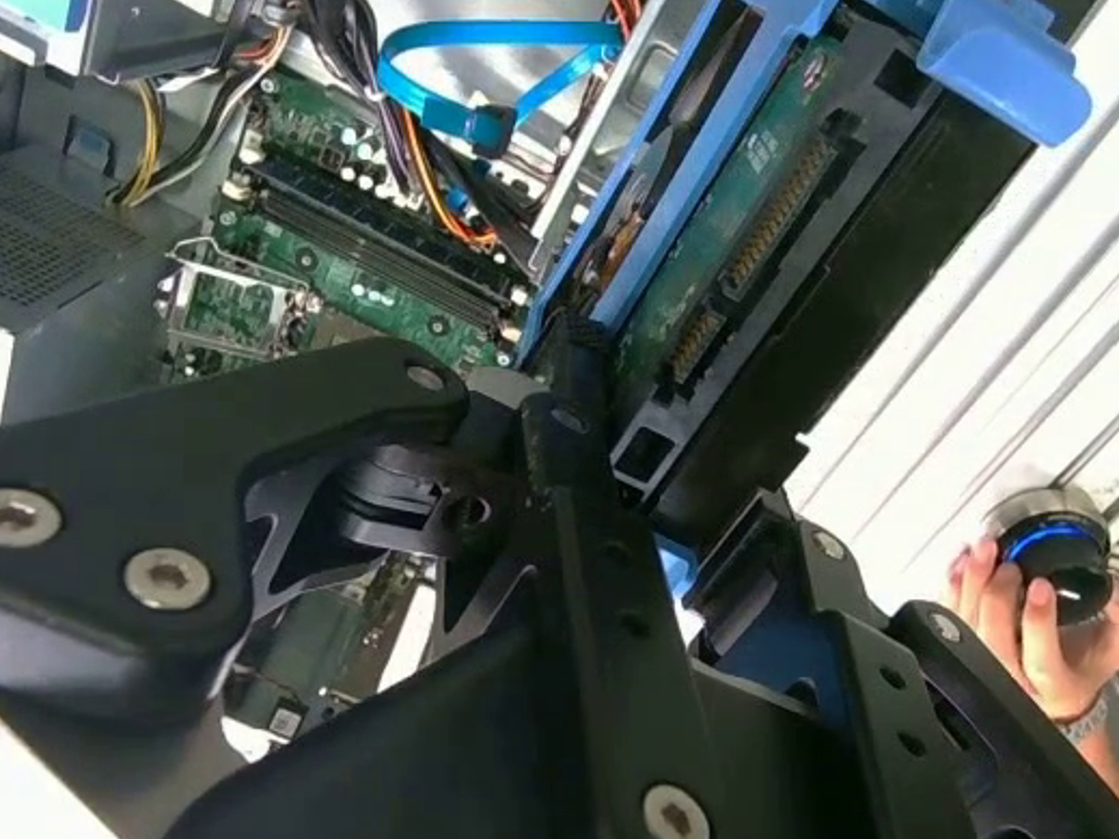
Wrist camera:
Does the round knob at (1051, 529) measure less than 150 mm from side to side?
yes

